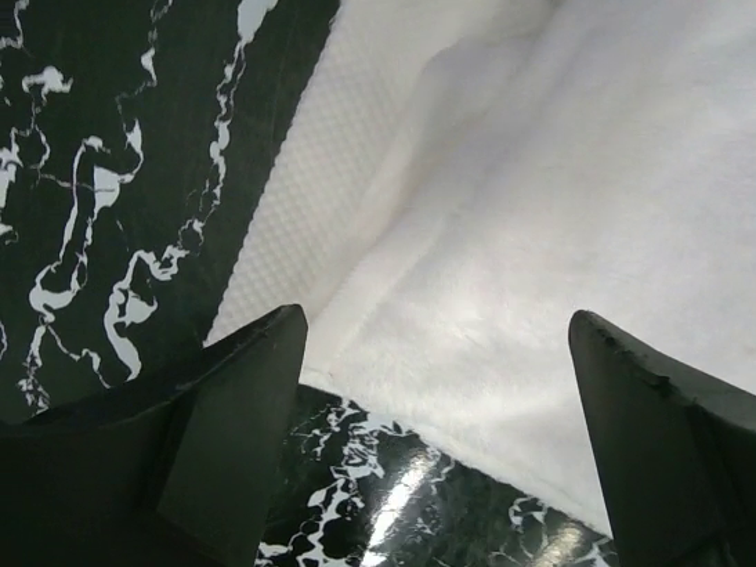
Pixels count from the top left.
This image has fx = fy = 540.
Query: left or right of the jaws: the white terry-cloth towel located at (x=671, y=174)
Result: Right
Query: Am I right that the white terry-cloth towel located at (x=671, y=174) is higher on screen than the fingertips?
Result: Yes
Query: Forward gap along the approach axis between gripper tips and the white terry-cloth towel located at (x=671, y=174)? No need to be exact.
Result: 0.08 meters
